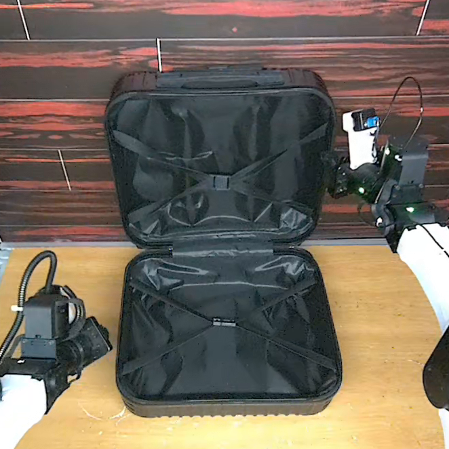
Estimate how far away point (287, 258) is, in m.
1.088
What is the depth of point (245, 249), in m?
1.085
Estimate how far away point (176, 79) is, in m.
0.858
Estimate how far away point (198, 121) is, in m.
0.954
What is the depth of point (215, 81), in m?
0.846
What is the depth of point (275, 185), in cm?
110.2
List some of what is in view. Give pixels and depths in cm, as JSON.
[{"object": "black hard-shell suitcase", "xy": [220, 175], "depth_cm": 97.8}]
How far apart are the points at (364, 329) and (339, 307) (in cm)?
7.2
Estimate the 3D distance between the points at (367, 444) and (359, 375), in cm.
14.2
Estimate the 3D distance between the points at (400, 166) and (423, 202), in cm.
7.8
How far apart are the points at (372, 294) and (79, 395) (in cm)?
67.5
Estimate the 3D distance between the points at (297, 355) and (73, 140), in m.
0.621
